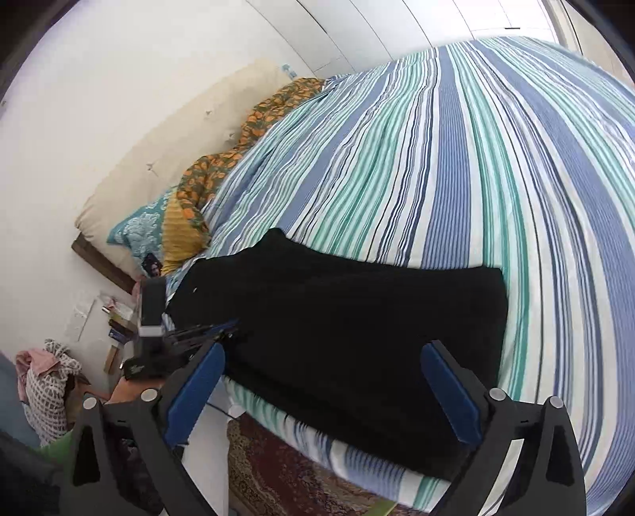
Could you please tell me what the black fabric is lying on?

The black fabric is lying on the striped bed cover.

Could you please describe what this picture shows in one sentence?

A gripper with two dark jaws and blue pads reaches toward a black piece of fabric lying on a bed with a striped cover, with cushions and a patterned rug nearby.

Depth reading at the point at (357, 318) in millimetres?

About 238mm

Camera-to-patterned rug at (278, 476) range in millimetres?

About 600mm

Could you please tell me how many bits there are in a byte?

Eight bits

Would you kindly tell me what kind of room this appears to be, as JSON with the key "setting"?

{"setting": "bedroom"}

